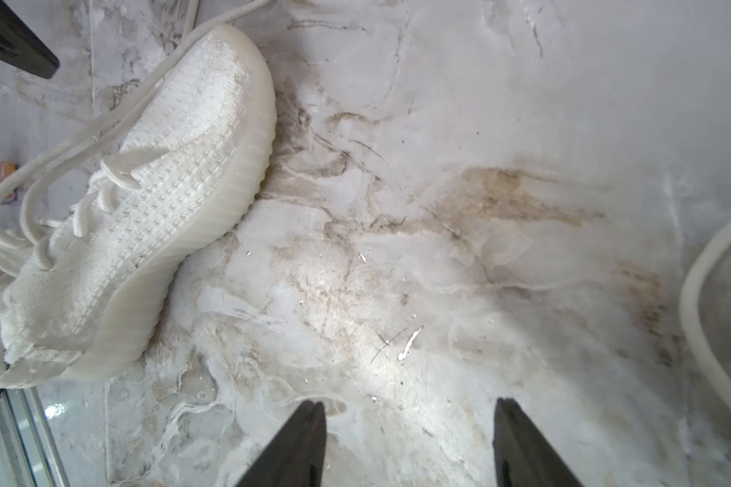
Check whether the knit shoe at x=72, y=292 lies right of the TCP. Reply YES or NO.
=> NO
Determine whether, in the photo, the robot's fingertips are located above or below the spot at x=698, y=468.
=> above
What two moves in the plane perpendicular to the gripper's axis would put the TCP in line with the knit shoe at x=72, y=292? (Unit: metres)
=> left by 0.181 metres, then down by 0.023 metres
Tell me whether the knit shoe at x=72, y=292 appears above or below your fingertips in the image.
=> above
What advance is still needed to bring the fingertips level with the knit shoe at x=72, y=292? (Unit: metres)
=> 0.082 metres
